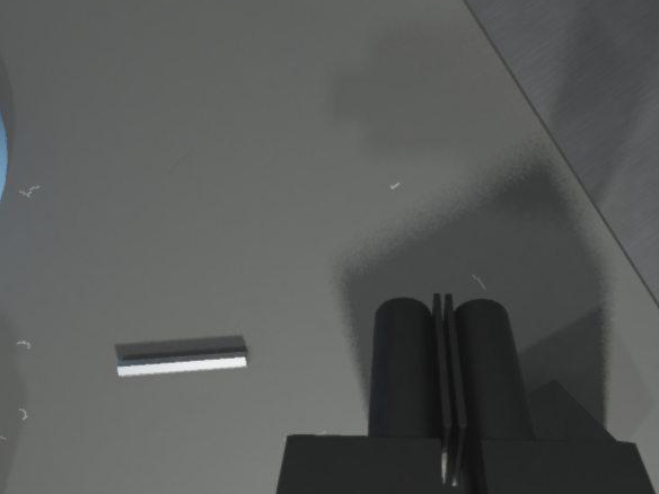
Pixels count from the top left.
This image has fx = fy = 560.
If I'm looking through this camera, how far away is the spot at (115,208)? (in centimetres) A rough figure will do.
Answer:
Approx. 22 cm.
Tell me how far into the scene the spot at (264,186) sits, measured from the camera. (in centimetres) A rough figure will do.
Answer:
Approx. 22 cm.
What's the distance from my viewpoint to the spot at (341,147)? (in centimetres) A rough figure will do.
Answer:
Approx. 22 cm.
